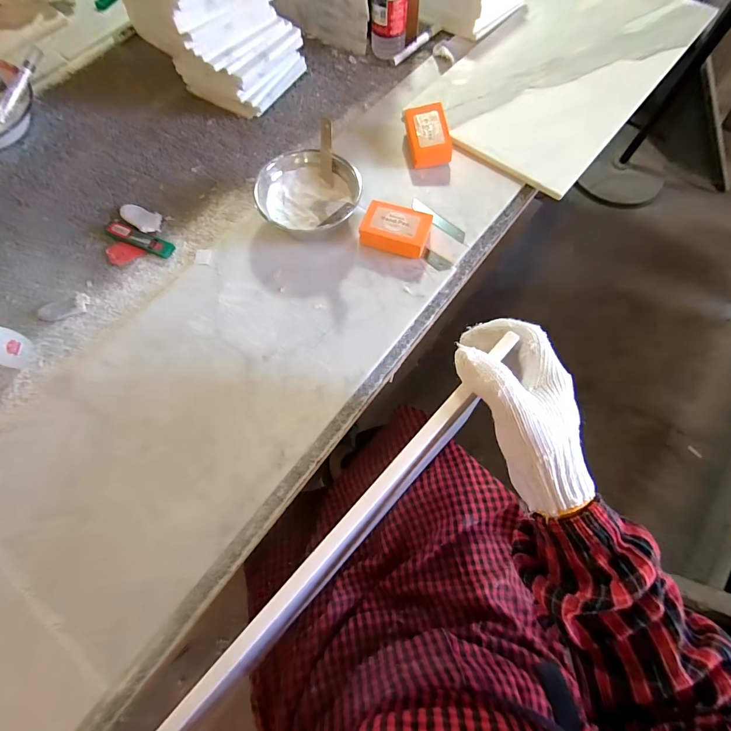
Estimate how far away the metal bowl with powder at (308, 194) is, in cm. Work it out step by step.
Edge pixels: (253, 191), (362, 190)
True size parallel to the image plane ≈ 15.8 cm
Size in the image = √((362 - 253)² + (191 - 190)²) = 109 px
Focal length ≈ 360 px
Depth = focal length · true size / size in the image = 360 · 15.8 / 109 = 52.2 cm
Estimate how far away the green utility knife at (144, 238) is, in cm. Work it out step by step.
Edge pixels: (106, 226), (173, 253)
True size parallel to the image plane ≈ 10.9 cm
Size in the image = √((173 - 106)² + (253 - 226)²) = 72 px
Depth = focal length · true size / size in the image = 360 · 10.9 / 72 = 54.5 cm
